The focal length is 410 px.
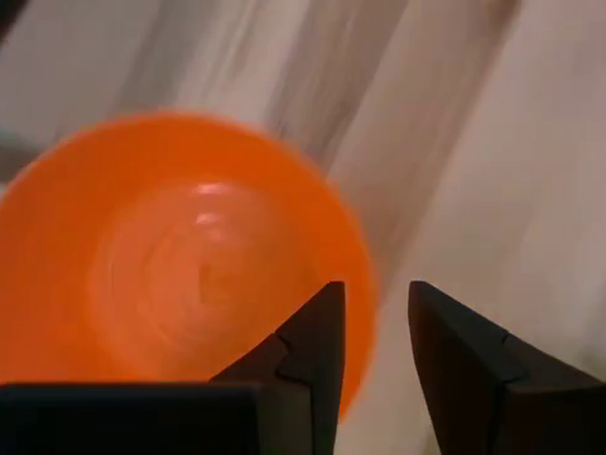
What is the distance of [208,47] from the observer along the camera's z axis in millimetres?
165

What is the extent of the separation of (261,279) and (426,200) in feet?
0.25

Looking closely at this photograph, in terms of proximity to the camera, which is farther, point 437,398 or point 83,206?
point 83,206

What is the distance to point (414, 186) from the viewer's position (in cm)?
16.9

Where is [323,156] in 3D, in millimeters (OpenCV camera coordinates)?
(9, -29, 168)

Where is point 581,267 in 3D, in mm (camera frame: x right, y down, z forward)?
(125, 18, 171)

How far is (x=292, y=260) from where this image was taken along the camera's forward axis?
167 mm

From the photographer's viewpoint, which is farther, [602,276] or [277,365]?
[602,276]

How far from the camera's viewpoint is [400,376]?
0.569 feet

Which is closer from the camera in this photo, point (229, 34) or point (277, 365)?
point (277, 365)

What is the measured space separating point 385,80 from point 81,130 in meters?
0.12

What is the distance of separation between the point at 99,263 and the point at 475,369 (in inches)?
5.77

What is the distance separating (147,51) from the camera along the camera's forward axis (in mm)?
165

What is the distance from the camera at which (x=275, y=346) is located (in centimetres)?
7.0

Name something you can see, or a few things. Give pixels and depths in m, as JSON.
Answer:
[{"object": "red-orange bowl", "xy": [163, 253], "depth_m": 0.167}]

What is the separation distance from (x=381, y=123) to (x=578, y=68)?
0.298 ft

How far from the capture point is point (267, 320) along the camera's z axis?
0.17 m

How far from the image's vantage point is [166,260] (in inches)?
6.59
